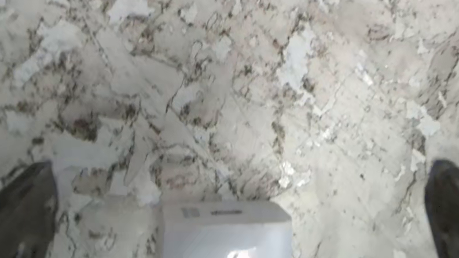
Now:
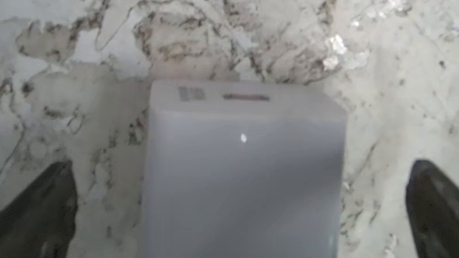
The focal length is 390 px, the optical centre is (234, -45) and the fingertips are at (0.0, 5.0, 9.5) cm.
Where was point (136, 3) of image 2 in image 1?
[151, 149]
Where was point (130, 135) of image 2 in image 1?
[147, 247]
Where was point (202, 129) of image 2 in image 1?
[197, 238]
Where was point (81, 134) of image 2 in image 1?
[114, 250]
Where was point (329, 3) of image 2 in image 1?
[280, 138]
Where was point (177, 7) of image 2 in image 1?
[178, 149]
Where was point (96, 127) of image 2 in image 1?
[124, 243]
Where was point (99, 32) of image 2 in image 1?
[127, 172]
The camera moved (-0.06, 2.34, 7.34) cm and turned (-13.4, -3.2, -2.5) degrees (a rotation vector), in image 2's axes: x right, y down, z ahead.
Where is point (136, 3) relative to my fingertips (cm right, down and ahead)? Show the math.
Match in image 1: (151, 149)
Lens distortion: small
Without the rotation = (151, 149) rotated by (13.4, 3.2, 2.5) degrees = (174, 41)
Shift in x = 174 - 136 = 38 px
Pixels from centre = 174 - 234 = -60 px
Depth = (focal length * move right - pixels from centre * move ahead) / shift = (390 * (-0.06) - (-60) * 7.34) / 38 = (-23.4 - (-440.4)) / 38 = 417 / 38 = 11.0 cm
Right of the camera = (x - centre x) * depth / focal length = (136 - 234) * 11.0 / 390 = -2.8 cm
Down from the camera = (y - centre y) * depth / focal length = (3 - (-45)) * 11.0 / 390 = 1.4 cm
Offset = (right, down, depth) - fingertips = (-2.8, 1.4, 11.0) - (0.0, 5.0, 9.5) = (-2.8, -3.6, 1.5) cm
Is that point where the fingertips would close? no
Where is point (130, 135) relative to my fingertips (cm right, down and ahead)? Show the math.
Match in image 1: (147, 247)
Lens distortion: small
Without the rotation = (147, 247) rotated by (13.4, 3.2, 2.5) degrees = (170, 119)
Shift in x = 170 - 130 = 40 px
Pixels from centre = 170 - 234 = -64 px
Depth = (focal length * move right - pixels from centre * move ahead) / shift = (390 * (-0.06) - (-64) * 7.34) / 40 = (-23.4 - (-469.76)) / 40 = 446.36 / 40 = 11.2 cm
Right of the camera ~ -3.0 cm
Down from the camera ~ 4.8 cm
Offset = (right, down, depth) - fingertips = (-3.0, 4.8, 11.2) - (0.0, 5.0, 9.5) = (-3.0, -0.2, 1.7) cm
Is that point where the fingertips would close? no
